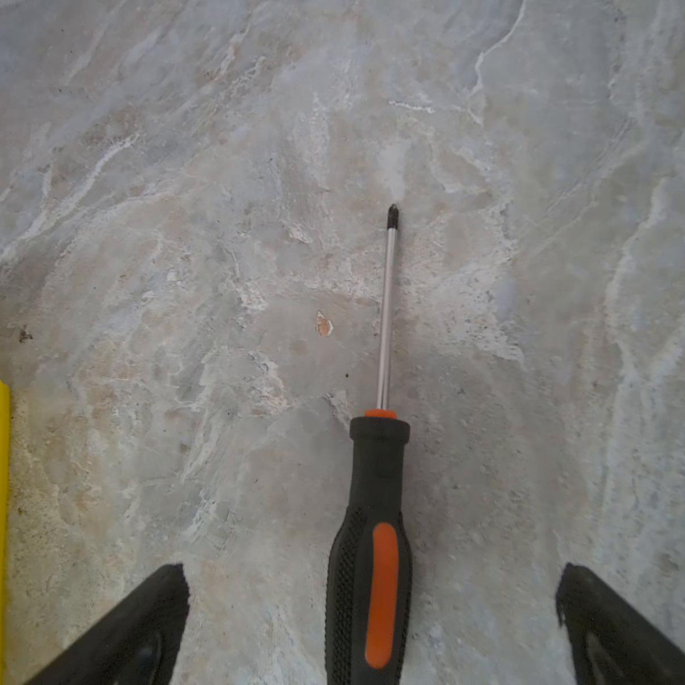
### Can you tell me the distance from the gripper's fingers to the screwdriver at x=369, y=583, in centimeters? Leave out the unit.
3.8

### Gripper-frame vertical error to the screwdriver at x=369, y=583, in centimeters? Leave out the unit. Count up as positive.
-3.1

